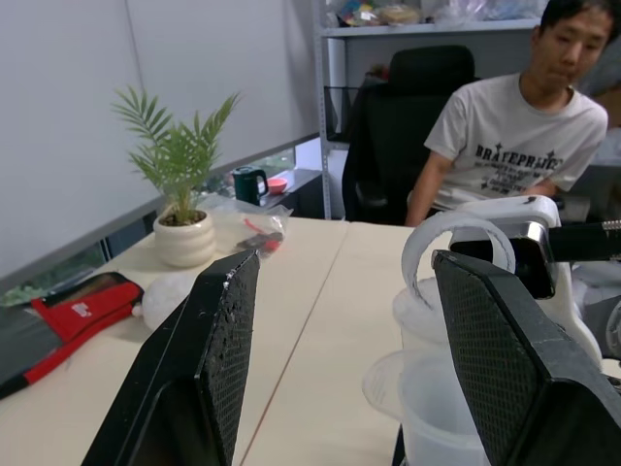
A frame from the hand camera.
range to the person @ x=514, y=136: 1.079 meters
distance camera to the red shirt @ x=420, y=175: not in the image
